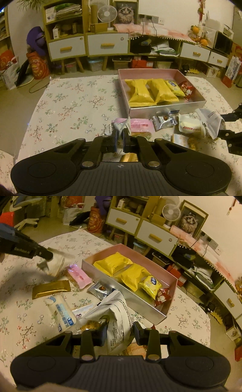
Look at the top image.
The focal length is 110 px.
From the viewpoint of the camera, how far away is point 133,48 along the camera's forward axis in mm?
968

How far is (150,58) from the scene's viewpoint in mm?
1057

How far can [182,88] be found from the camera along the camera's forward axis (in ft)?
1.153

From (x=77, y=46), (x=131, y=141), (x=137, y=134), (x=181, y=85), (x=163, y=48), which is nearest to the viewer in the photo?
(x=131, y=141)

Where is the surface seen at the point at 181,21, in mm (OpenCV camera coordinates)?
(741, -1036, 968)

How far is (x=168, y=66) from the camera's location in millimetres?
1182

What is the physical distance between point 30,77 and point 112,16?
48.37 inches

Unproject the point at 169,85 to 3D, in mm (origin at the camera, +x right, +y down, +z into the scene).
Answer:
(165, -64, 356)

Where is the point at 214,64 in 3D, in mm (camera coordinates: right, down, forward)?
(1257, -542, 1065)

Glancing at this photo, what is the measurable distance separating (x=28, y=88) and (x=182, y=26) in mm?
1983

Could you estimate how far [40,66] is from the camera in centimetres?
97.1

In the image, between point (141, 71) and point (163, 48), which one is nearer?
point (141, 71)

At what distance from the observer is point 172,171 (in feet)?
0.166

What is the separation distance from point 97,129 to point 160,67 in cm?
112.3

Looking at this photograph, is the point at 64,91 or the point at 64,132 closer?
the point at 64,132

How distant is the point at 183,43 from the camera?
915 mm

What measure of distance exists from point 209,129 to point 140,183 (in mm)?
196

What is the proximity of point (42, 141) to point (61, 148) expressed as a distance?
22.9cm

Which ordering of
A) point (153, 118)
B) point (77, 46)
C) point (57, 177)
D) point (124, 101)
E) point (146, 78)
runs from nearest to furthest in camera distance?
point (57, 177) → point (153, 118) → point (124, 101) → point (146, 78) → point (77, 46)

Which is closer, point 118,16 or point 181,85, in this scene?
point 181,85

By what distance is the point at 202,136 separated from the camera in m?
0.240

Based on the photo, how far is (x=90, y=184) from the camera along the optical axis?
43mm

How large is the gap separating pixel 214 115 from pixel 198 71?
1421mm
